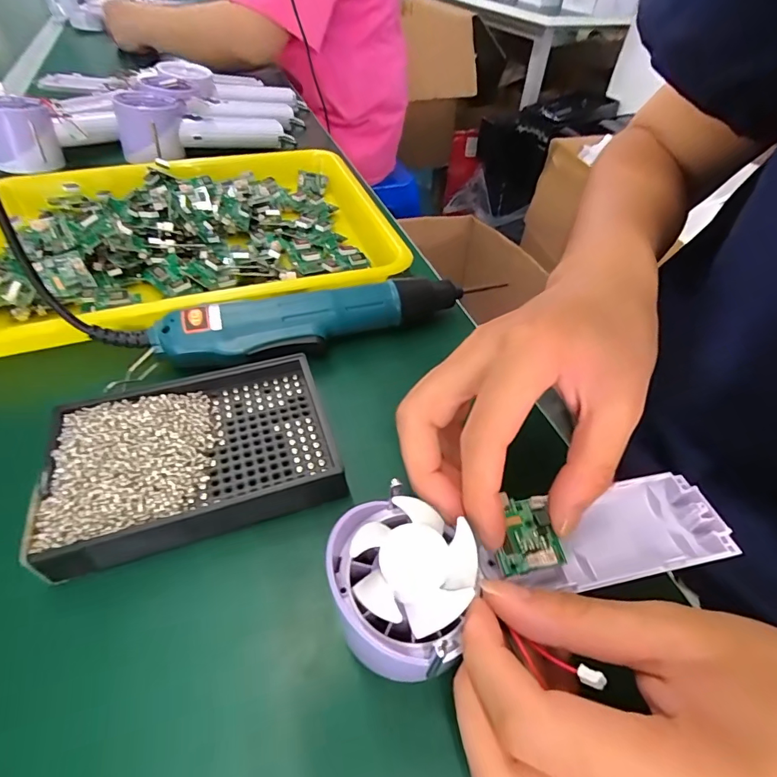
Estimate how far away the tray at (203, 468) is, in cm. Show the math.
Edge pixels: (19, 551), (338, 454)
Physical span parallel to the image plane ≈ 17.4 cm
Apparent span = √((338 - 19)² + (551 - 454)²) = 333 px
Focal length ≈ 440 px
Depth = focal length × physical span / apparent span = 440 × 17.4 / 333 = 23.0 cm
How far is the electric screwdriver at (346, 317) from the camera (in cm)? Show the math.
Edge pixels: (146, 336), (506, 286)
Physical span parallel to the image plane ≈ 24.8 cm
Apparent span = √((506 - 146)² + (336 - 286)²) = 363 px
Depth = focal length × physical span / apparent span = 440 × 24.8 / 363 = 30.1 cm
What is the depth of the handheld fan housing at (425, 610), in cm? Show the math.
Edge pixels: (343, 634), (701, 492)
Physical span parallel to the image plane ≈ 16.6 cm
Apparent span = √((701 - 343)² + (634 - 492)²) = 385 px
Depth = focal length × physical span / apparent span = 440 × 16.6 / 385 = 19.0 cm
